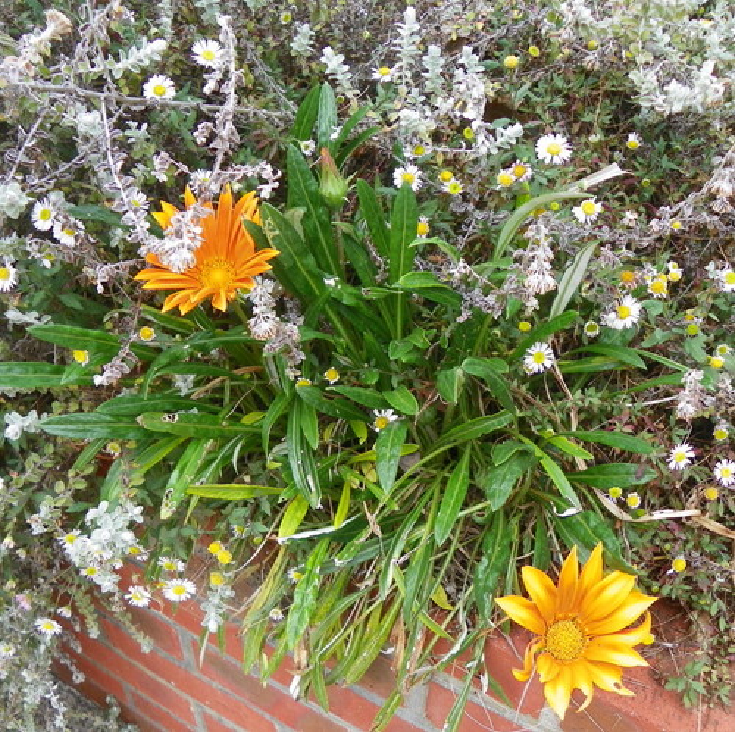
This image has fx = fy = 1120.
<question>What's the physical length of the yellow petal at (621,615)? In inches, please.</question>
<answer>1.4 inches</answer>
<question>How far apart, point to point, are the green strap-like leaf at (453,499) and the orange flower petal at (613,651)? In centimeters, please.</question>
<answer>10.8 centimeters</answer>
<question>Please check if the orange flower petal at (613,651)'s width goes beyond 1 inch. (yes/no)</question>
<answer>no</answer>
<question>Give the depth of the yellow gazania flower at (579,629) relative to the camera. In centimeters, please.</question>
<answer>53.5 centimeters</answer>
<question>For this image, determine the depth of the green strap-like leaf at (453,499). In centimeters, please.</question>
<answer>57.1 centimeters</answer>
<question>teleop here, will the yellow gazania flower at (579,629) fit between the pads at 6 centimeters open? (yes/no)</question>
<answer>no</answer>
